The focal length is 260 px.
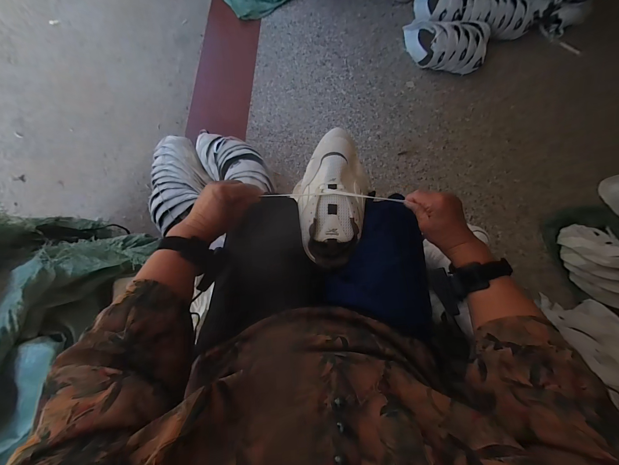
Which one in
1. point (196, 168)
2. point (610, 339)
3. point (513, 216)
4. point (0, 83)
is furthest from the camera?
point (0, 83)

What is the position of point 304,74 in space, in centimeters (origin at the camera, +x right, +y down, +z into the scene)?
(-2.2, -63.3, 106.4)

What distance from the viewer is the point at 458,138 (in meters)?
1.045

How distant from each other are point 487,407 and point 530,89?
4.754ft

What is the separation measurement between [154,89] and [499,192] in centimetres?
137.9

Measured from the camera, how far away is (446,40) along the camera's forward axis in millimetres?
1014

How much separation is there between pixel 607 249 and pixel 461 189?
1.471 feet

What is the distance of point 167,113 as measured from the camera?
39.48 inches

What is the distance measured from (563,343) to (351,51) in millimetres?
1208

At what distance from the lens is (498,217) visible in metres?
0.964

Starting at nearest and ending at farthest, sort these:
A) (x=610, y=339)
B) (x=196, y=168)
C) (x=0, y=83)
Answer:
(x=610, y=339) → (x=196, y=168) → (x=0, y=83)

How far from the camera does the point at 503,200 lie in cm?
98.0

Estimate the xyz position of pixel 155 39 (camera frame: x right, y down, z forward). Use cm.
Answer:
(-65.6, -82.0, 112.9)

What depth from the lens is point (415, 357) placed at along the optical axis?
1.221ft

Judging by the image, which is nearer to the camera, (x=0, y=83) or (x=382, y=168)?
(x=382, y=168)

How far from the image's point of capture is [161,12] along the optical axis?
1.154m

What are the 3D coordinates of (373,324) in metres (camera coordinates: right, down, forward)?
(0.096, 0.136, 0.394)

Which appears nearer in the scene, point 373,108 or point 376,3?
point 373,108

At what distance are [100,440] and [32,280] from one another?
19.52 inches

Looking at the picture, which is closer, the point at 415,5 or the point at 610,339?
the point at 610,339

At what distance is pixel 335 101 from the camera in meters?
1.037

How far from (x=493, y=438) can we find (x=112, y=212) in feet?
3.625

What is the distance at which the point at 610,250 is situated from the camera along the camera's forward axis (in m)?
0.815
